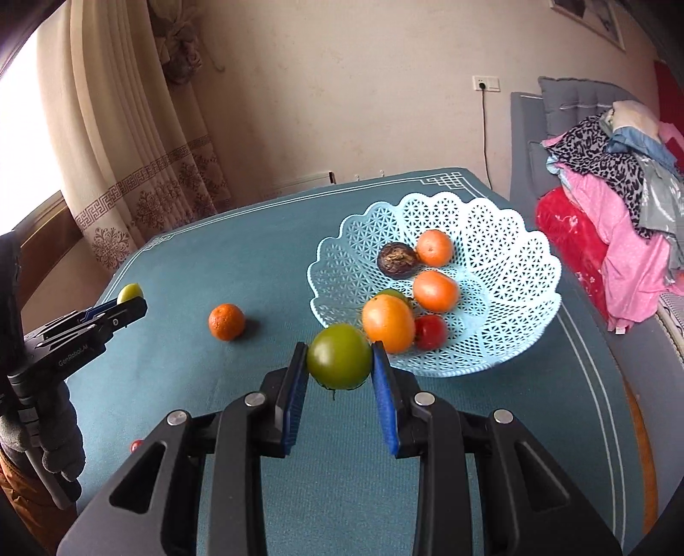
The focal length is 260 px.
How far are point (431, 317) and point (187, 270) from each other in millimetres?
379

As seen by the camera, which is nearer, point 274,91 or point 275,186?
point 274,91

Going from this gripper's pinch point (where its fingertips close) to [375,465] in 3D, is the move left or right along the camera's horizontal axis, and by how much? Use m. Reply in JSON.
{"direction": "right", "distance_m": 0.023}

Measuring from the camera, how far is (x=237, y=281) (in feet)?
1.093

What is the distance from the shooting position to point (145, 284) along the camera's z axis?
0.384 meters

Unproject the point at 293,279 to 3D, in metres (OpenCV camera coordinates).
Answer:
(-0.055, -0.004, 0.313)

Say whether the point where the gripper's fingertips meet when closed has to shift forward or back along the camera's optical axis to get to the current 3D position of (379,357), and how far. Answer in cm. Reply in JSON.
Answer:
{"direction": "back", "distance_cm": 2.4}

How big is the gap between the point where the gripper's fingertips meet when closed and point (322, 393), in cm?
8.9

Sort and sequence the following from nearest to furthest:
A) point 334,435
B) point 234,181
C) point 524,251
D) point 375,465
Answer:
point 375,465, point 334,435, point 524,251, point 234,181

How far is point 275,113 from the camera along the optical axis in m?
1.130

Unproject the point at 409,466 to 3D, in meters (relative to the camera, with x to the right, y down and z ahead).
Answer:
(0.047, 0.124, 0.141)

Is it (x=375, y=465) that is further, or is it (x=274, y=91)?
(x=274, y=91)

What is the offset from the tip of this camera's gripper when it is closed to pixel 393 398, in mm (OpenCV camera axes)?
(16, 1, -52)

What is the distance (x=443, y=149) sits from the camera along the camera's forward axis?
4.145 ft

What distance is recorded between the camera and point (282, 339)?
249mm

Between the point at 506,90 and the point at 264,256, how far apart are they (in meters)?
1.643

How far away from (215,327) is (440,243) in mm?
241

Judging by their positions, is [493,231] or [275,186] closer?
[493,231]

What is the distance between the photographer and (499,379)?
16.8 centimetres

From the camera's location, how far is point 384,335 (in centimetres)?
17.4

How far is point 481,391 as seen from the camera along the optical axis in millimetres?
166

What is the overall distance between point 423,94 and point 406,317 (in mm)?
1403

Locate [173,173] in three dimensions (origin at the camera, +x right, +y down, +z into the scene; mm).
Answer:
(-672, -439, 845)

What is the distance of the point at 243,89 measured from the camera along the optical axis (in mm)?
1021

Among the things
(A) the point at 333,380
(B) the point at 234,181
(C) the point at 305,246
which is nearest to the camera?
(A) the point at 333,380

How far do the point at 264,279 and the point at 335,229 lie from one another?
0.126 metres
